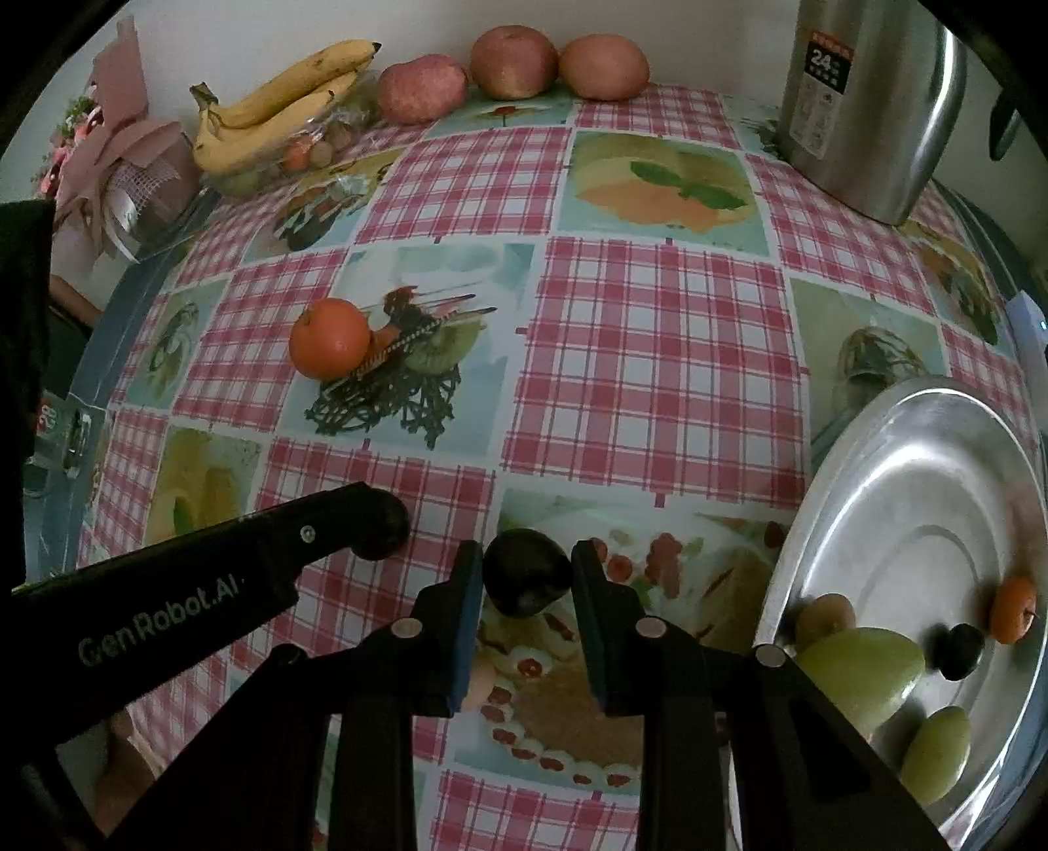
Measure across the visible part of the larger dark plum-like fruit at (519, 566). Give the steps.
Physical size ≈ 2.8 cm
Edge pixels: (497, 535), (548, 606)
Apparent size = √((548 - 497)² + (606 - 535)²) = 87 px
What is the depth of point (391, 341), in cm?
18.2
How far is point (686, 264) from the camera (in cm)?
16.7
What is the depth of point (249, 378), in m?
0.195
